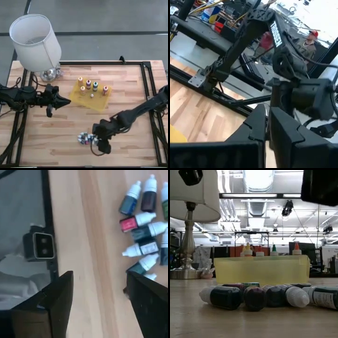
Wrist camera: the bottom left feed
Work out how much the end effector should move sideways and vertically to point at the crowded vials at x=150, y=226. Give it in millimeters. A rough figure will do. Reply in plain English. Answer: 70 mm right and 19 mm up should do it.
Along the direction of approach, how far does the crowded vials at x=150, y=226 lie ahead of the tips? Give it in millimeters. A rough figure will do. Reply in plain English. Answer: 100 mm along the approach axis.
